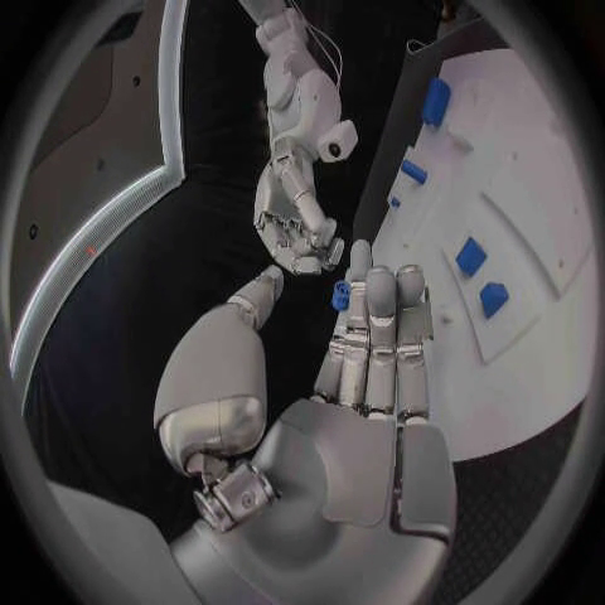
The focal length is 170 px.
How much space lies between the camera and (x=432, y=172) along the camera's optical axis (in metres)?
0.164

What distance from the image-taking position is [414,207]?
214 mm

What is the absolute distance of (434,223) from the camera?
0.535 feet

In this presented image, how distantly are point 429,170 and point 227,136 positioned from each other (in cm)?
159.6

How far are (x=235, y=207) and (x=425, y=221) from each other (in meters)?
1.604

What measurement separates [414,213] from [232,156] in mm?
1620

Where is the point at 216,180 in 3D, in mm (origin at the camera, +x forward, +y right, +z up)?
(1463, -908, 1016)

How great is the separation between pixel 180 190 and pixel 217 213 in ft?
2.277

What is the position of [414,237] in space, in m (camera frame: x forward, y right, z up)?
(0.210, 0.159, 0.076)

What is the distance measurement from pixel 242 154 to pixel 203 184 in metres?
0.667

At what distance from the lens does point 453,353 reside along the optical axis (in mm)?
112

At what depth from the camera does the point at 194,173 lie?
4.739ft

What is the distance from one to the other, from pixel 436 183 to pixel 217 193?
1.870 metres

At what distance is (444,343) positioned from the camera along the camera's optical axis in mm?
126

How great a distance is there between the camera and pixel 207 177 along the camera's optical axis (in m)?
1.450

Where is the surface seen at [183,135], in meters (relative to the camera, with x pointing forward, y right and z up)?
(1.141, -1.215, 1.359)

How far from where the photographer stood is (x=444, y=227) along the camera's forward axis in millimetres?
143

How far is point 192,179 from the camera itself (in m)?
1.511
